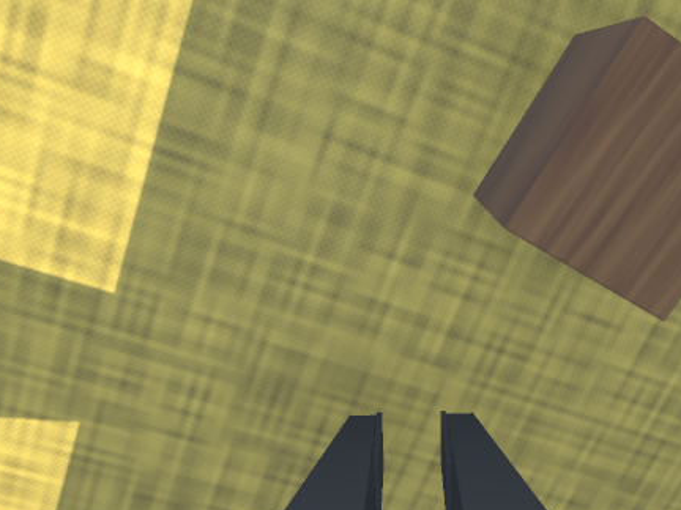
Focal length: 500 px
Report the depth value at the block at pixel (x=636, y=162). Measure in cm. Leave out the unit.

8.0

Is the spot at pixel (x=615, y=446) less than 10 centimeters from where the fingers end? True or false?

true

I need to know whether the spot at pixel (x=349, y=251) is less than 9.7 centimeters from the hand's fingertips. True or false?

true

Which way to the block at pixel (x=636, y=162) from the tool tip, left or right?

right

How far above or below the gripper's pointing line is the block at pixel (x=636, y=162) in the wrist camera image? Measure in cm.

up 6.6

